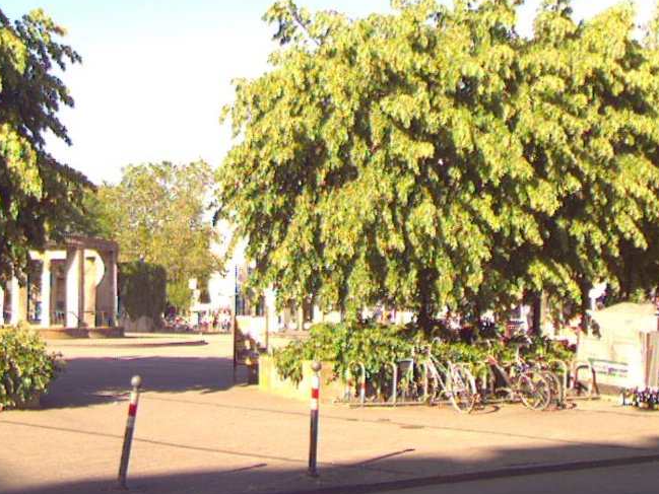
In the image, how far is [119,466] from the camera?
30.8 ft

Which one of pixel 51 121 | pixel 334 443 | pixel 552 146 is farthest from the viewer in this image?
pixel 552 146

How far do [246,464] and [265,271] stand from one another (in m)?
7.99

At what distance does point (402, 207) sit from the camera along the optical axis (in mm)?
16066

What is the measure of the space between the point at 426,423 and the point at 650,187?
26.1ft

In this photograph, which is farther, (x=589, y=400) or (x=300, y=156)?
(x=300, y=156)

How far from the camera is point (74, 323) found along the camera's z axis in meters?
33.9

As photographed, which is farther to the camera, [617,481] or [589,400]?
[589,400]

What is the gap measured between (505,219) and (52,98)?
774 centimetres

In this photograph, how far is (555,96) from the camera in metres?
17.9

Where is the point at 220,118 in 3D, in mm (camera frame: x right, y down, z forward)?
(-1941, -2187, 17698)

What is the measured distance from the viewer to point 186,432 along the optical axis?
38.3 ft

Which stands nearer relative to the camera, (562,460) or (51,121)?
(562,460)

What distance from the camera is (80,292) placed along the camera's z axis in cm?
4002

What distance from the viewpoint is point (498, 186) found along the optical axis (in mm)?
17042

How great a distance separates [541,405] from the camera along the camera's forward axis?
51.8 ft

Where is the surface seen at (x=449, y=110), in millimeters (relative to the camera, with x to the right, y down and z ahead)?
(1823, -2054, 16288)

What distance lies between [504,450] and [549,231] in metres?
8.54

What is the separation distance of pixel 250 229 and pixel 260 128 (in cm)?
176

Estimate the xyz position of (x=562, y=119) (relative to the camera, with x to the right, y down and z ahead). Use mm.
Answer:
(3689, -1978, 17128)

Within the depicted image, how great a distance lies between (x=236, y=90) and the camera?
56.8ft

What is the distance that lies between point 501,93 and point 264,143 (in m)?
4.03

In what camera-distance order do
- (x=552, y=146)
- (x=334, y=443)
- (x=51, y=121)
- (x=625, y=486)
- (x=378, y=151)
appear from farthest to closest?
(x=552, y=146) > (x=378, y=151) > (x=51, y=121) > (x=334, y=443) > (x=625, y=486)
